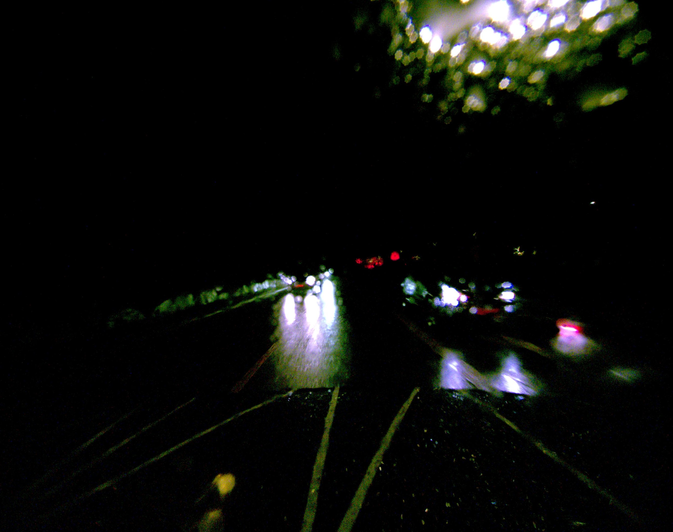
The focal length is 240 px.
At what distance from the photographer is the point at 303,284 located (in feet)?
49.8

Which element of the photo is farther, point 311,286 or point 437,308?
point 311,286

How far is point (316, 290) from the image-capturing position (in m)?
16.0

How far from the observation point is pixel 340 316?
817 centimetres

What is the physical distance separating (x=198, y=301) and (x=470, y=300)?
9624 mm

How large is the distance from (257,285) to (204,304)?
5855 millimetres

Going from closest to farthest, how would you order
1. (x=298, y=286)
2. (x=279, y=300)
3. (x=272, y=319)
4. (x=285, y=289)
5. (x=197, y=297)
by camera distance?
(x=272, y=319)
(x=197, y=297)
(x=279, y=300)
(x=298, y=286)
(x=285, y=289)

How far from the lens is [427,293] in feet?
19.9

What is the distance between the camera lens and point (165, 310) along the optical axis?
7667 mm

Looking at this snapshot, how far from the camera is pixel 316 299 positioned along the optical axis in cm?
1263

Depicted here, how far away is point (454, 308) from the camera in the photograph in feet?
17.1

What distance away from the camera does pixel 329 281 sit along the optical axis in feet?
88.6

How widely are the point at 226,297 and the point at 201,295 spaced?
6.02 feet

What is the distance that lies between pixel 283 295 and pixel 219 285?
433 centimetres

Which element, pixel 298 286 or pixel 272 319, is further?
pixel 298 286

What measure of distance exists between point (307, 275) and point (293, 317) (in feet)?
34.3

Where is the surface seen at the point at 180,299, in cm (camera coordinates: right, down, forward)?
(-565, 110, 850)

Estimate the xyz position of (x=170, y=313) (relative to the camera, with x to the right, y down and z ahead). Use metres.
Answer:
(-5.57, 1.48, 7.87)

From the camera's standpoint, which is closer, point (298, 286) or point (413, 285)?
point (413, 285)

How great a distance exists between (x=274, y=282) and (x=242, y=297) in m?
6.40

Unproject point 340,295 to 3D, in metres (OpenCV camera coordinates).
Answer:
(0.13, 1.58, 13.86)

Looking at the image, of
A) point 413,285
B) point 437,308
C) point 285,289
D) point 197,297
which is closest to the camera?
point 437,308

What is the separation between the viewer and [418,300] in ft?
21.8
